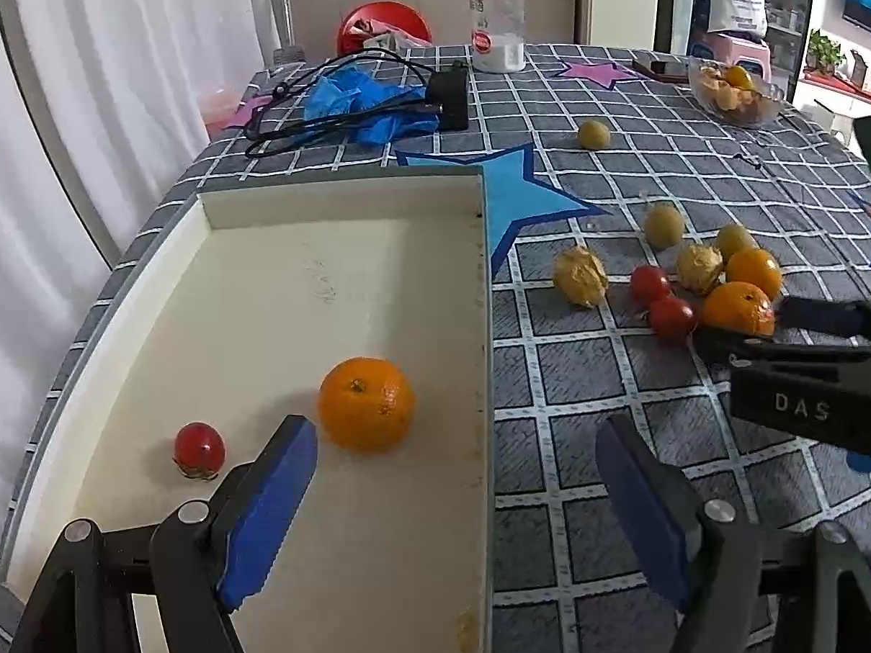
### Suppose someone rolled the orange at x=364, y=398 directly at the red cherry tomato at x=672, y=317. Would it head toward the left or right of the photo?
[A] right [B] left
A

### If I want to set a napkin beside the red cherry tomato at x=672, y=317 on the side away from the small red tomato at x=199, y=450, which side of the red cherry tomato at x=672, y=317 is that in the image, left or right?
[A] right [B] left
A

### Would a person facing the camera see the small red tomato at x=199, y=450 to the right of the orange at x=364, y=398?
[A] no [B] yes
B

